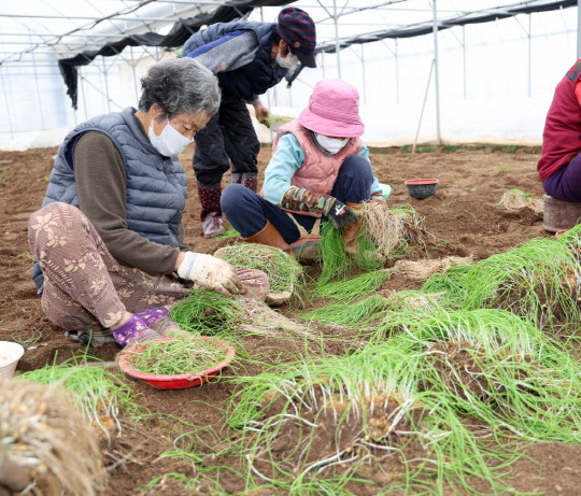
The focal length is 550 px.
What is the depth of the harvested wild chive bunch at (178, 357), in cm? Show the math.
Opposite edges: (129, 357), (226, 353)
True span ≈ 29.1 cm
Span in pixels = sqrt((226 - 129)^2 + (357 - 353)^2) = 97 px
Distance from the camera = focal length * true span / span in pixels = 550 * 29.1 / 97 = 165.0 cm
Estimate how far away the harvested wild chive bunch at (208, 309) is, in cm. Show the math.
Opposite edges: (171, 307), (237, 321)
True span ≈ 25.6 cm
Span in pixels = sqrt((237 - 171)^2 + (321 - 307)^2) = 67 px
Distance from the camera = focal length * true span / span in pixels = 550 * 25.6 / 67 = 210.1 cm
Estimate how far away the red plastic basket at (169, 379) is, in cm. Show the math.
Opposite edges: (117, 361), (234, 357)
True span ≈ 33.7 cm
Span in pixels = sqrt((234 - 117)^2 + (361 - 357)^2) = 117 px
Distance from the camera = focal length * true span / span in pixels = 550 * 33.7 / 117 = 158.4 cm
